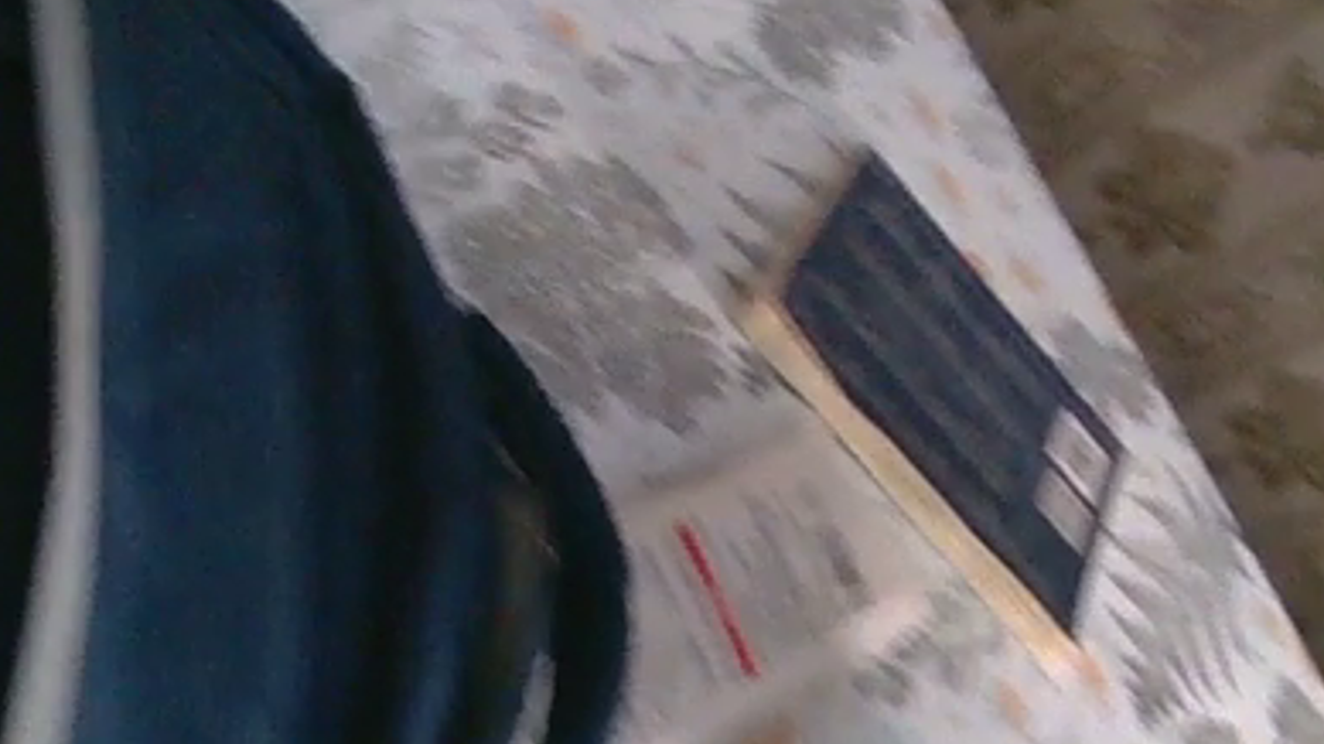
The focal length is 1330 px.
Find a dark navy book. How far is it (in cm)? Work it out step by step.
Position in the image: (888, 332)
Opposite edges: (811, 242), (1087, 564)
Apparent size = √((1087 - 811)² + (564 - 242)²) = 424 px
Real size ≈ 17.5 cm
Depth = focal length × real size / apparent size = 1330 × 17.5 / 424 = 54.9 cm
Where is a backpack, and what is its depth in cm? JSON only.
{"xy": [11, 537], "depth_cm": 23.8}
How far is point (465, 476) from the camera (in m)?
0.299
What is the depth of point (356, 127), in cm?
32.4
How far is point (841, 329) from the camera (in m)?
0.500
